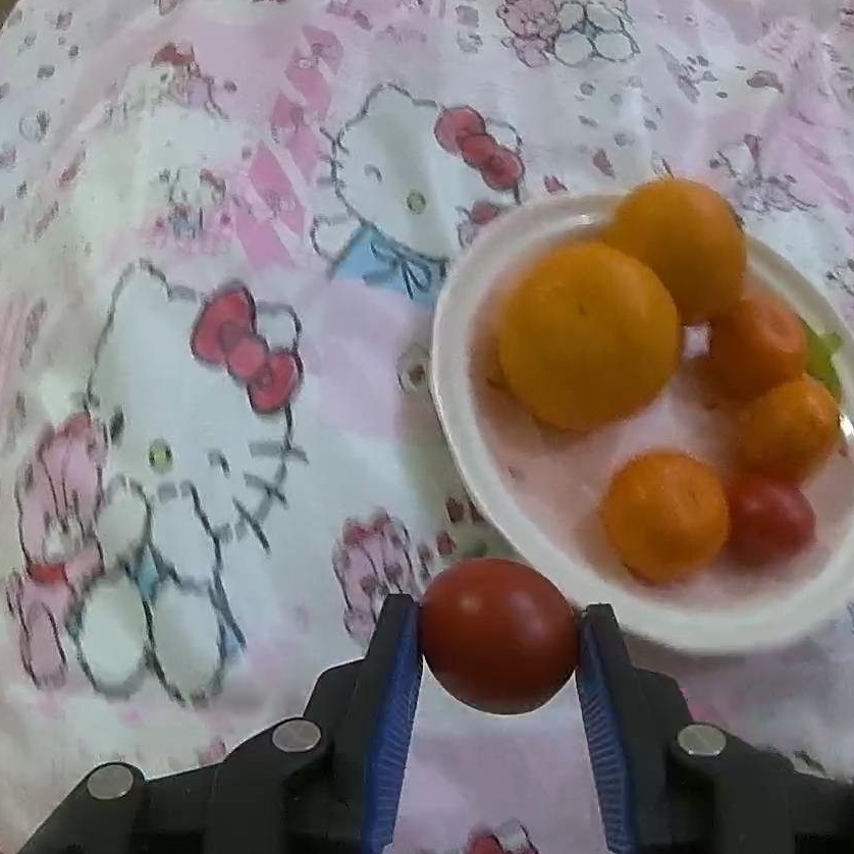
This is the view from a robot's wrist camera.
Input: Would nudging the largest rightward in the camera's view give it more room from the small red tomato near (770, 519)?
Output: no
Input: Which side of the largest, left or right, should a spoon go if it must sit between the largest and the small red tomato near (770, 519) in the picture?
Output: right
Input: Turning the picture 90 degrees clockwise into portrait, which half would hold the smallest orange near (663, 514), the bottom or top?
Output: bottom
Input: If arms enter from the left and right edges of the photo and the nearer arm always does the grasp, should the right arm take the smallest orange near (663, 514)?
Output: yes
Input: Looking from the bottom of the picture upward, is the smallest orange near (663, 514) seen later than the largest?
Output: no
